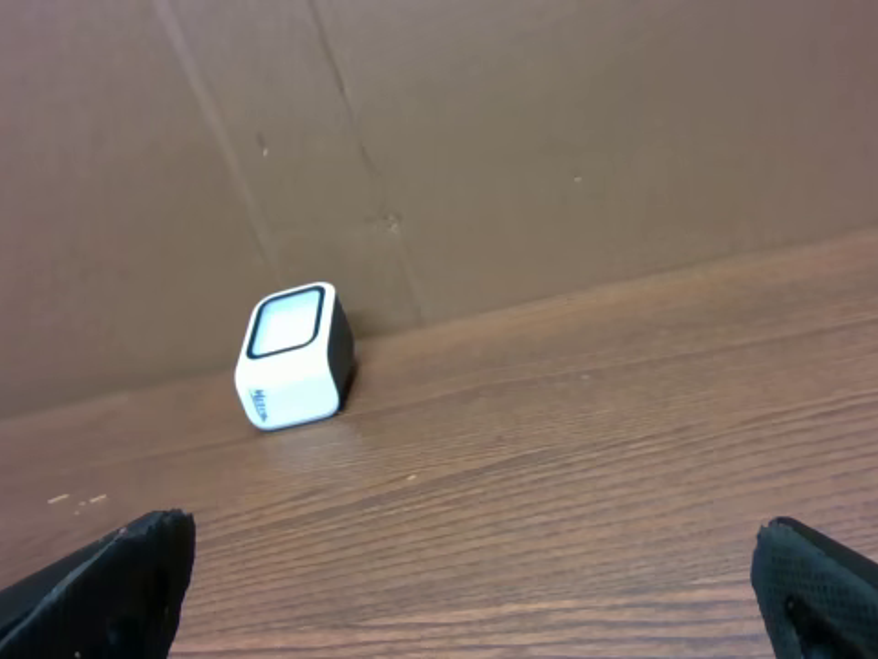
In camera coordinates, the small white box has a depth of 52.6 centimetres.
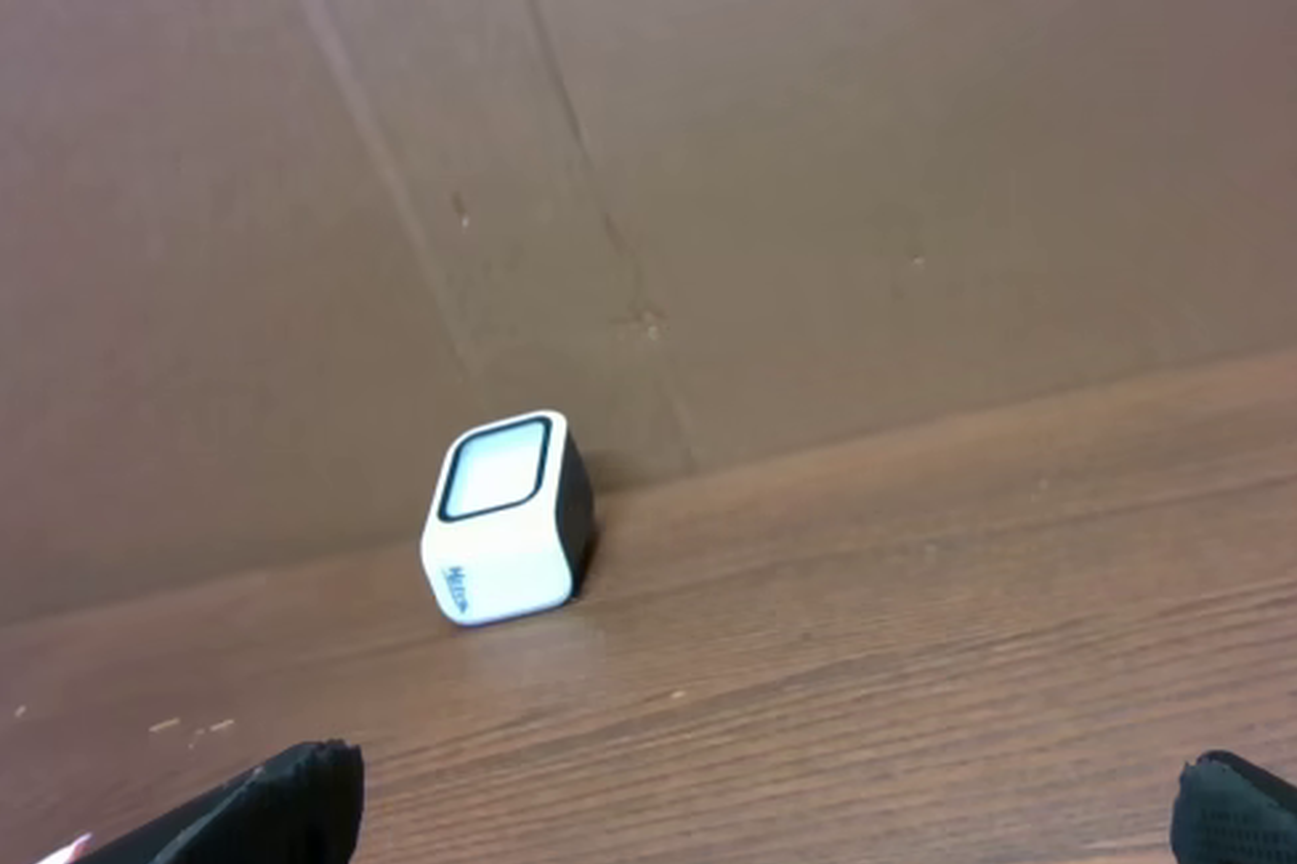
In camera coordinates, the scanner has a depth of 52.6 centimetres.
